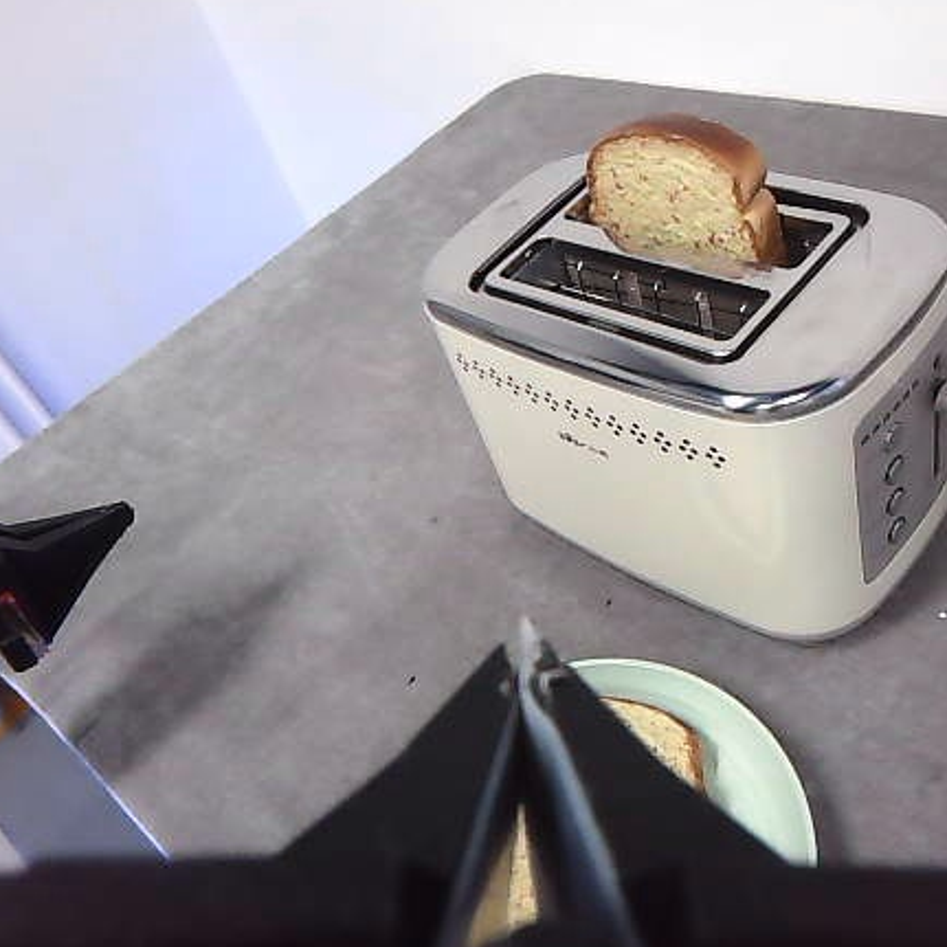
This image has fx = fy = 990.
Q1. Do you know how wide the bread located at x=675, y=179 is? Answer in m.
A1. 0.066 metres.

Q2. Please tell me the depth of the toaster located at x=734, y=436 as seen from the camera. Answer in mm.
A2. 403 millimetres.

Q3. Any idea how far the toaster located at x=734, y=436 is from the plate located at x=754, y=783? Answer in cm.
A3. 17.6 centimetres.

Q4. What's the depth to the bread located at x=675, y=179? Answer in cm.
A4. 46.7 centimetres.

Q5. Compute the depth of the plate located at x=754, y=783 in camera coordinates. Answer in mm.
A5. 470 millimetres.

